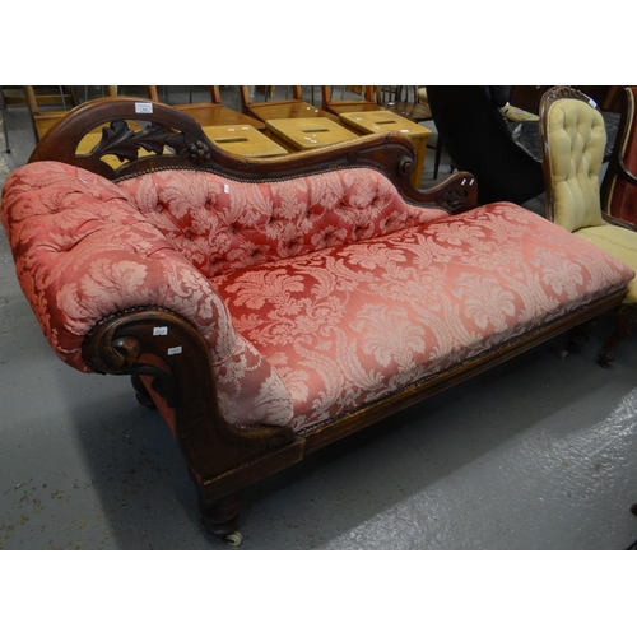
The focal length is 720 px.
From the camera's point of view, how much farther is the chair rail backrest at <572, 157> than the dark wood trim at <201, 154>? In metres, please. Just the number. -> 0.73
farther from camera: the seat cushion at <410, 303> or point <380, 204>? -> point <380, 204>
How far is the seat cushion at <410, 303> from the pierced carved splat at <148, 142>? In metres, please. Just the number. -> 0.88
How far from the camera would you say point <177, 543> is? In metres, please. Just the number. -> 1.96
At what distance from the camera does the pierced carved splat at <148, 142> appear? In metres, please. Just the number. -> 2.02
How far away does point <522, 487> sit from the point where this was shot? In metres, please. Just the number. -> 2.20
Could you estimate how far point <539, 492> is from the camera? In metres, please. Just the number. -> 2.19
